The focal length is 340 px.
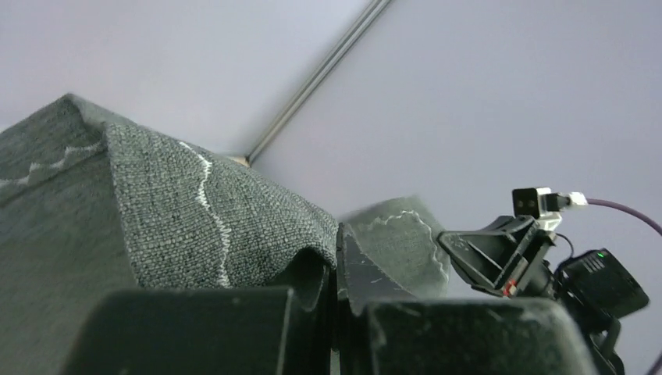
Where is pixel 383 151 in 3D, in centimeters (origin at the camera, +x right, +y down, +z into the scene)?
(12.5, -9.6, 89.7)

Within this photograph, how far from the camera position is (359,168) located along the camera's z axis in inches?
36.74

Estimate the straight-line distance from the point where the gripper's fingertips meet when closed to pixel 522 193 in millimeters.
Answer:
373

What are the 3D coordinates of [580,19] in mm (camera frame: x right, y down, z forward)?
(506, -348, 692)

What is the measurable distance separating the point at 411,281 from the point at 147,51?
0.62 m

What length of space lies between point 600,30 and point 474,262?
0.63 m

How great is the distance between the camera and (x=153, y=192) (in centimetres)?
9.5

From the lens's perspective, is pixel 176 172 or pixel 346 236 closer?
pixel 176 172

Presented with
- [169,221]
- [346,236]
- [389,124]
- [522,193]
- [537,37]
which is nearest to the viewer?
[169,221]

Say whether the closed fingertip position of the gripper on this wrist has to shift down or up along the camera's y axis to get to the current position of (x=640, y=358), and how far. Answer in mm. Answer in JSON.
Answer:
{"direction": "down", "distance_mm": 321}

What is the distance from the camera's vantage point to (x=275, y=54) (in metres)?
0.83

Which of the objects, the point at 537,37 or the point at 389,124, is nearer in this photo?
the point at 537,37

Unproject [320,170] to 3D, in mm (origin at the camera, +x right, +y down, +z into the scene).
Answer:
(-48, -49, 995)

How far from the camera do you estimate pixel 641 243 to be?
65.8cm

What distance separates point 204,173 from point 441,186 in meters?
0.78

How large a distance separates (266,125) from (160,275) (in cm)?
99.1

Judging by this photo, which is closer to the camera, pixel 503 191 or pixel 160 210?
pixel 160 210

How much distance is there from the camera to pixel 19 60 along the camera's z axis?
0.52 metres

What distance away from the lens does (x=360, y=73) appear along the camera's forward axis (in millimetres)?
924

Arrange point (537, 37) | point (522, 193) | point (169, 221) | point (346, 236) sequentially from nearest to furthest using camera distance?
1. point (169, 221)
2. point (346, 236)
3. point (522, 193)
4. point (537, 37)

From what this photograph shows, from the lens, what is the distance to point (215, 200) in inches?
3.91

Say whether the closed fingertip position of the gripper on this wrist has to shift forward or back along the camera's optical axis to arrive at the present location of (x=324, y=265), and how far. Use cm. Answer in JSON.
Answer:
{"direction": "back", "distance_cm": 5.4}

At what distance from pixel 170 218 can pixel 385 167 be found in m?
0.82

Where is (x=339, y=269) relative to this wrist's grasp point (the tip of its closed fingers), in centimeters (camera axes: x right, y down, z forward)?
(0.1, 0.3, -5.6)

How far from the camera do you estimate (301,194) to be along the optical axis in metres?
1.03

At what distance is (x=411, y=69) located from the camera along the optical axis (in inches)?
33.67
